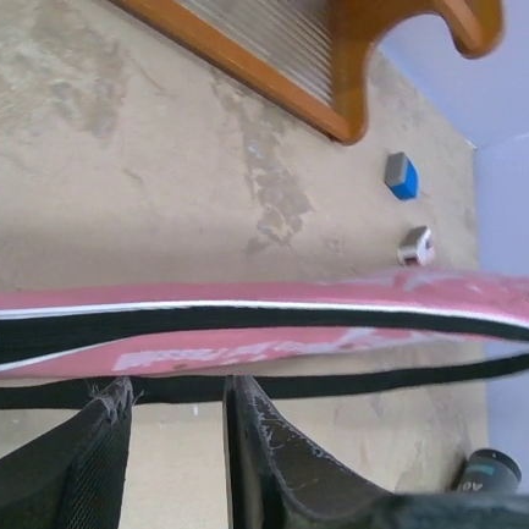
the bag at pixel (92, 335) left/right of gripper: left
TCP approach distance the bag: 3.0 inches
